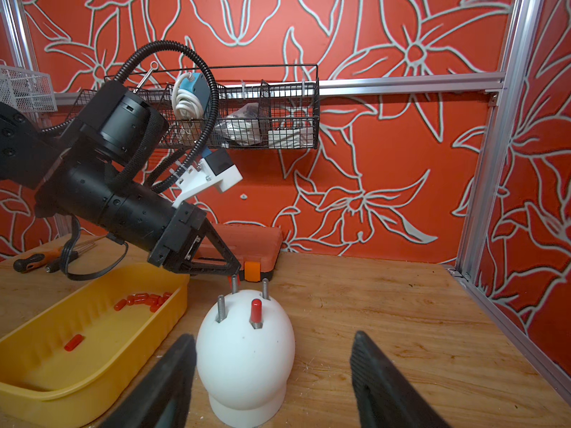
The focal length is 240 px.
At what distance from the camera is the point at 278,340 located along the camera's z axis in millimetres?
274

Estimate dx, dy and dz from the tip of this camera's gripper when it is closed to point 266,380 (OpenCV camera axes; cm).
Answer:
(-1.6, 11.3, 15.6)

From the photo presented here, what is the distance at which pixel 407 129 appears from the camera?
0.62 m

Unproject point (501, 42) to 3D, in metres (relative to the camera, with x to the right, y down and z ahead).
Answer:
(0.478, -0.355, 0.548)

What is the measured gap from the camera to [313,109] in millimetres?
543

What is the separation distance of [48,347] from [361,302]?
51.3cm

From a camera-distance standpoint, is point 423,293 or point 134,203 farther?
point 423,293

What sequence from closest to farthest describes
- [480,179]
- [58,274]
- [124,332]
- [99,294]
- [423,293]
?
1. [124,332]
2. [99,294]
3. [423,293]
4. [58,274]
5. [480,179]

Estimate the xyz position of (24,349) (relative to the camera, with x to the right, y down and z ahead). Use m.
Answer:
(-0.351, 0.170, 0.306)

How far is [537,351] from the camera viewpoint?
1.552ft

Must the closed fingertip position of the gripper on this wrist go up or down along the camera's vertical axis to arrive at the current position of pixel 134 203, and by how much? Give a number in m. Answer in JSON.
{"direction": "up", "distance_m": 0.060}

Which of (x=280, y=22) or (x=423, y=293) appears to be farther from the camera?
(x=280, y=22)

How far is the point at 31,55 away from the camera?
64.7cm

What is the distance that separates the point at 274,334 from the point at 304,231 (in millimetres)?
462

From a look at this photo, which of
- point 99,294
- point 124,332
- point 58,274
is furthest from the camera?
point 58,274

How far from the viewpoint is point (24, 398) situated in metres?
0.23

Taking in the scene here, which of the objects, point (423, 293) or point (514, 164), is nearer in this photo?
point (423, 293)

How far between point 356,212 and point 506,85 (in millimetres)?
414

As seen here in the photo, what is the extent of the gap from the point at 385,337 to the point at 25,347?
52.0cm

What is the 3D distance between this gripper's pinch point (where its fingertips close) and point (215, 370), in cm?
18.7

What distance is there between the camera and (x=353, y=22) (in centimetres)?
56.4

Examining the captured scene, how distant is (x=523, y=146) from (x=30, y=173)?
31.60 inches

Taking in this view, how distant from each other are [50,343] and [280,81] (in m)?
0.66

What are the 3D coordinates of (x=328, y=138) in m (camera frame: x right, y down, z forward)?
(0.115, -0.191, 0.650)

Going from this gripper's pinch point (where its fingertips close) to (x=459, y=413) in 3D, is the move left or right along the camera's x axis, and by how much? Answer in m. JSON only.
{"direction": "right", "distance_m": 0.208}

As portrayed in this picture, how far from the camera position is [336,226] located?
711 mm

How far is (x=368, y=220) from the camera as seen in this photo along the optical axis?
698 mm
